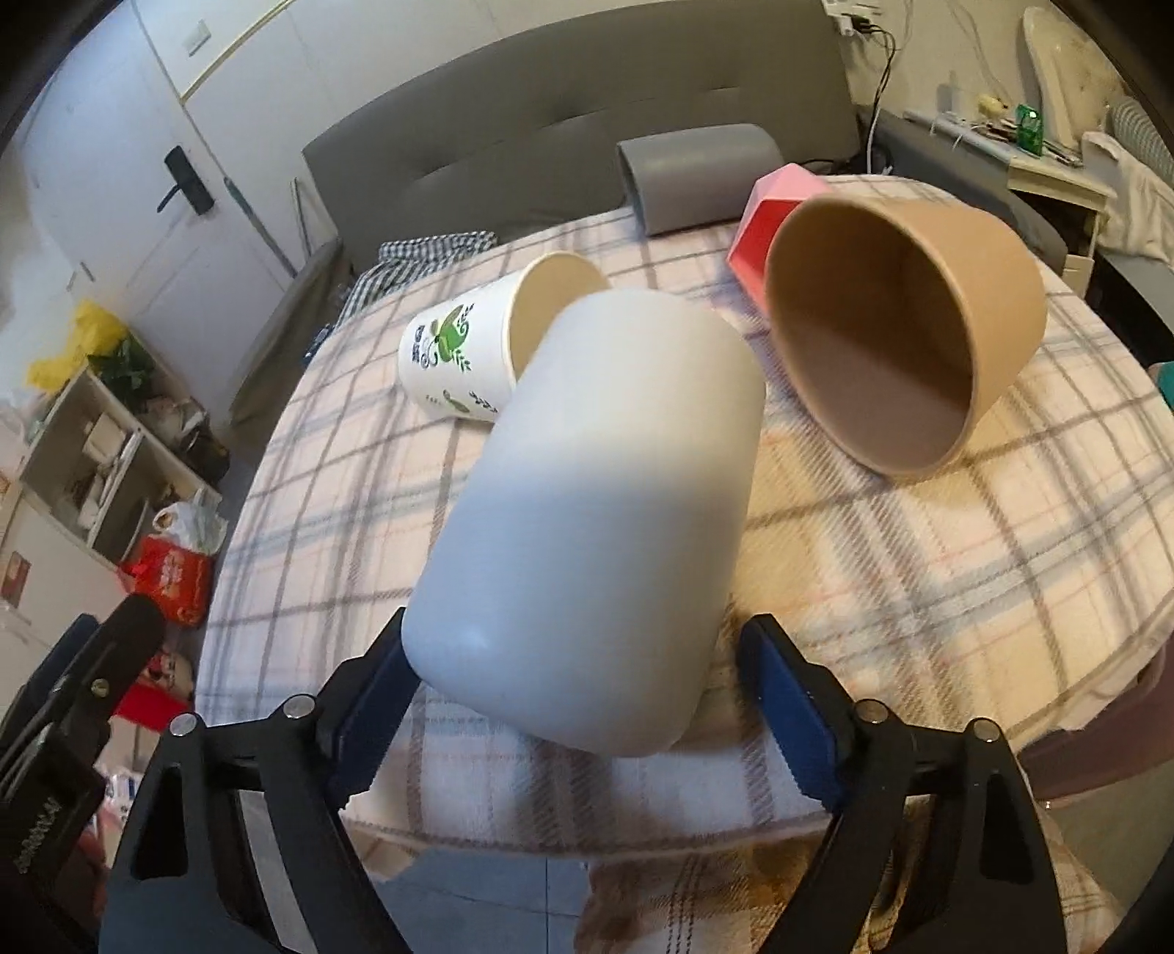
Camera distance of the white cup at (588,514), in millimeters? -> 79 millimeters
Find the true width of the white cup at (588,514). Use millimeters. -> 60 millimeters
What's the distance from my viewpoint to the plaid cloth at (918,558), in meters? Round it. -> 0.11 meters
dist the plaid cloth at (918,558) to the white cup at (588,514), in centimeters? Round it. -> 11 centimeters
